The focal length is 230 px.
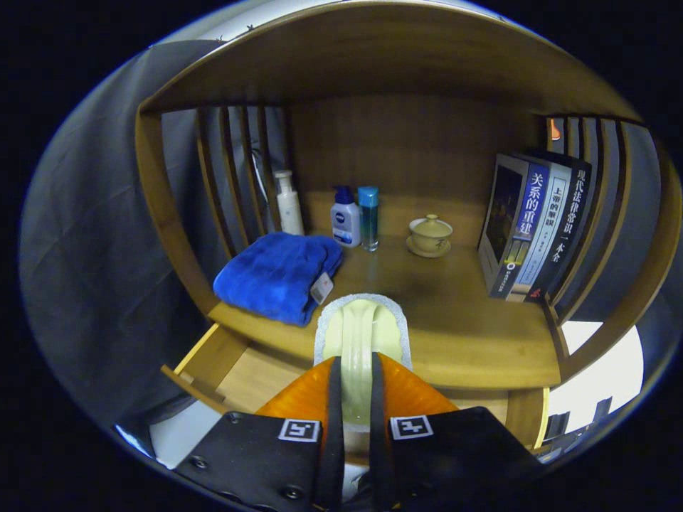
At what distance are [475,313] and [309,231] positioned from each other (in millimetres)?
447

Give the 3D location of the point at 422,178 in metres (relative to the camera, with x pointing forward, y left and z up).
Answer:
(0.425, -0.159, 0.182)

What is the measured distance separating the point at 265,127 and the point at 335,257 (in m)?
0.334

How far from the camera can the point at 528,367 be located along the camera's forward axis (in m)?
0.190

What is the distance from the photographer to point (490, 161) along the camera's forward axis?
345 mm

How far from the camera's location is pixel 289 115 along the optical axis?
429 millimetres

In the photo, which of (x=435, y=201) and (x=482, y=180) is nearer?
(x=482, y=180)

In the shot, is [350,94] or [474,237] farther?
[474,237]

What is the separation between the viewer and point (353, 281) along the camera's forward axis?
393 millimetres

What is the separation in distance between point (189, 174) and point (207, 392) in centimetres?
95.2

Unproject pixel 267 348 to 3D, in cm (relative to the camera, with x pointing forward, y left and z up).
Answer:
(40.3, 14.6, -20.4)

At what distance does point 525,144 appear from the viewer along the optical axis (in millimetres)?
286

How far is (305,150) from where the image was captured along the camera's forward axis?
47.8cm

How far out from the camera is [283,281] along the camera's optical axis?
317 mm

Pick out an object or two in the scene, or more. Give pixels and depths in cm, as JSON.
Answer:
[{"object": "worktop", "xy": [435, 299], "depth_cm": 33.6}]

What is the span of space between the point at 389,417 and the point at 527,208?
303 mm

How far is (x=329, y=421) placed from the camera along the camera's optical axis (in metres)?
0.064

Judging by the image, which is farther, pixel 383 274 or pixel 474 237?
pixel 474 237
